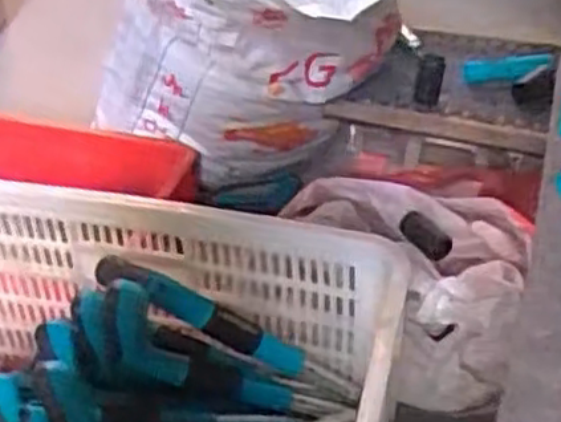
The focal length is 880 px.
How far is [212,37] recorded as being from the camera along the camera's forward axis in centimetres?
110.0

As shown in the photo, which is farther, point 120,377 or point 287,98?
point 287,98

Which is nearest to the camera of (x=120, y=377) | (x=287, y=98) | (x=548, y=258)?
(x=548, y=258)

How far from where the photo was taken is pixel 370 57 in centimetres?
120.0

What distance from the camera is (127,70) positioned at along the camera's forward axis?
52.91 inches

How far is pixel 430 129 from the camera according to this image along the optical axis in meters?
1.184

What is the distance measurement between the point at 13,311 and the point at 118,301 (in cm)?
26.8

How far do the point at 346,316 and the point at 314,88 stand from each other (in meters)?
0.359

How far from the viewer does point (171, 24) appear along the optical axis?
115.2 centimetres

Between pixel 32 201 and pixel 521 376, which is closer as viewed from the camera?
pixel 521 376

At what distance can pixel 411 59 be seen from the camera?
50.15 inches

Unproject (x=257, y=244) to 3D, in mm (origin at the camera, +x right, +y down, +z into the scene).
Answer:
(-23, 35, 909)

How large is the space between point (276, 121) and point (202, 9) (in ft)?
0.841

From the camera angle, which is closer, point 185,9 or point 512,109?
point 185,9

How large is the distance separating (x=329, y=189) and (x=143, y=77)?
343 millimetres

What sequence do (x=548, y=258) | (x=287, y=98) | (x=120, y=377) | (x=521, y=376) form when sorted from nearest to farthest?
(x=521, y=376) → (x=548, y=258) → (x=120, y=377) → (x=287, y=98)

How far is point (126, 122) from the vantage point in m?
1.388

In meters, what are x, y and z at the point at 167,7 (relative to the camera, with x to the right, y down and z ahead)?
(-0.144, -0.260, 1.125)

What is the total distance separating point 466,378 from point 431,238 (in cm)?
21.0

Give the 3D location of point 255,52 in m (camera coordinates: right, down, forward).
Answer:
(-0.032, -0.200, 1.110)

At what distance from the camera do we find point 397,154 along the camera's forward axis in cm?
148.7

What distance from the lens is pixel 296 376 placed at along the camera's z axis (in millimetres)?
964

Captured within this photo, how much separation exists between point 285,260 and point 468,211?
0.922 feet
